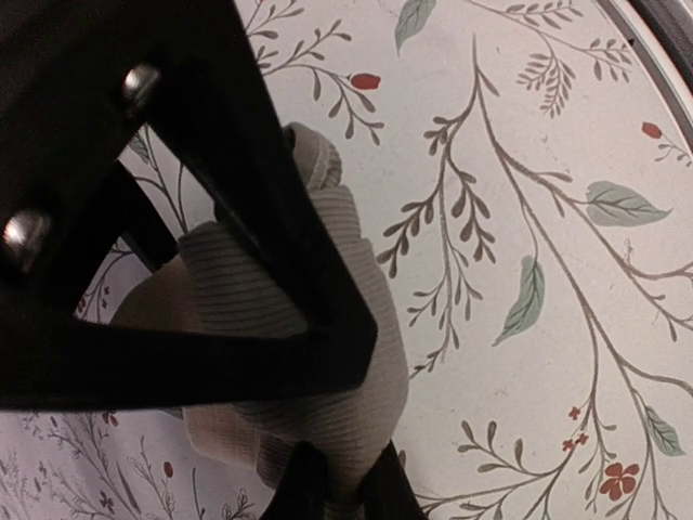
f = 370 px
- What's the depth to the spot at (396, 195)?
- 4.5 in
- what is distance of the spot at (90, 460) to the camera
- 5.8 in
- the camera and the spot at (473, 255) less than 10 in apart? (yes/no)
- yes
